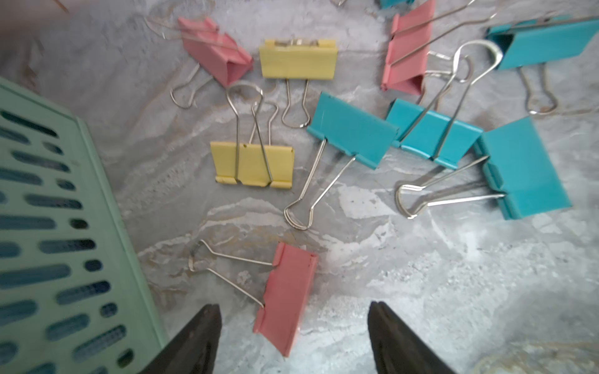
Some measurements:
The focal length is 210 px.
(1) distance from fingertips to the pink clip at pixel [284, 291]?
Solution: 0.025 metres
